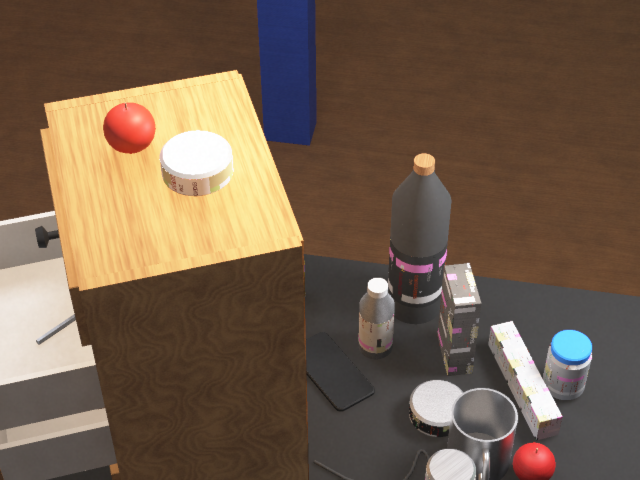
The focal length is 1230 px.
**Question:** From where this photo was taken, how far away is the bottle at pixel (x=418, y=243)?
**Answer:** 1.83 metres

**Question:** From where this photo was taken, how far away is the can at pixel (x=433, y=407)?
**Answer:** 1.81 metres

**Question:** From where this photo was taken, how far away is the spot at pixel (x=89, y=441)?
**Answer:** 1.57 metres

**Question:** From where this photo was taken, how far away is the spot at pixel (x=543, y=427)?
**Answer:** 1.79 metres

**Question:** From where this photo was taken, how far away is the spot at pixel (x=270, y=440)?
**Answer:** 1.63 metres

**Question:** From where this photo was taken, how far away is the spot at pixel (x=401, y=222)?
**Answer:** 1.82 metres

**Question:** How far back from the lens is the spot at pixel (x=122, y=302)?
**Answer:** 1.37 metres

